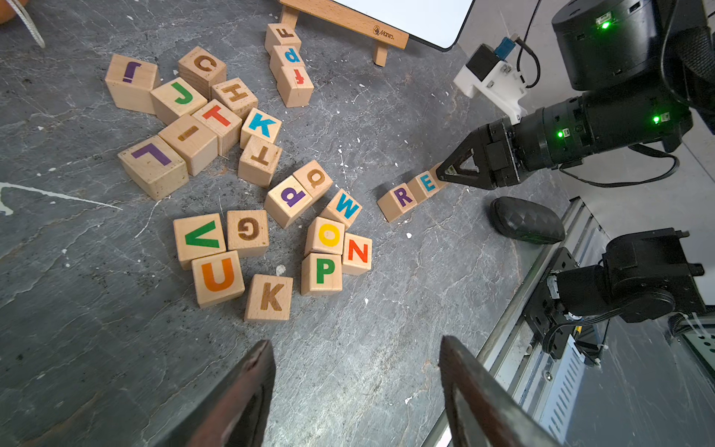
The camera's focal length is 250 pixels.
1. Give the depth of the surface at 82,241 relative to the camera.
Looking through the camera, the surface at 82,241 is about 17.4 cm away.
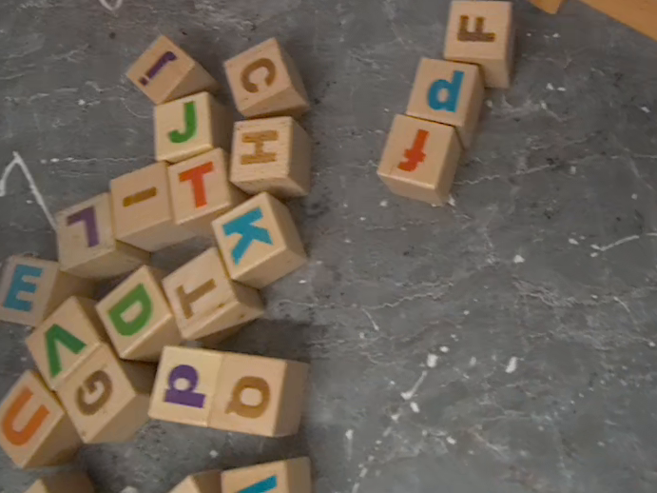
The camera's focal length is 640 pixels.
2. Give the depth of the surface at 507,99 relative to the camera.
Looking through the camera, the surface at 507,99 is about 30.9 cm away.
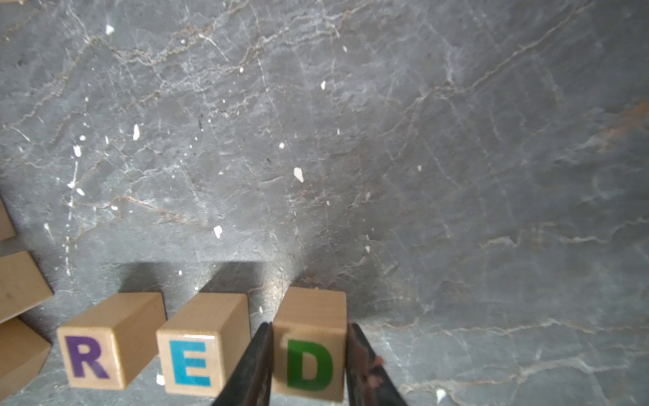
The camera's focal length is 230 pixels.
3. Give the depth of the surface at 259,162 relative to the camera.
Looking through the camera, the surface at 259,162 is about 10.9 cm away.
